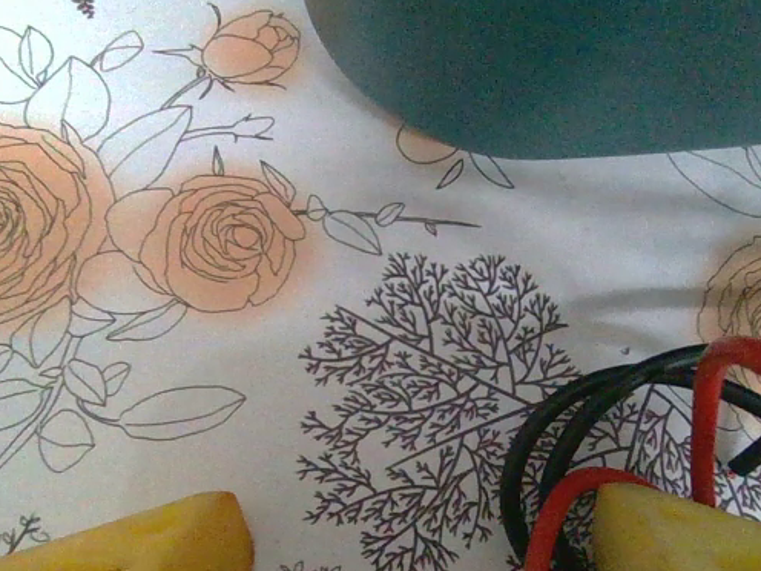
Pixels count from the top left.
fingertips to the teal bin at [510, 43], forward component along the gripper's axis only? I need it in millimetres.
7 mm
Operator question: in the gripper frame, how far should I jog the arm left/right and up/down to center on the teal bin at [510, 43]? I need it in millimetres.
right: 11 mm, up: 69 mm
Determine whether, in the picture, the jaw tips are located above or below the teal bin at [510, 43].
below
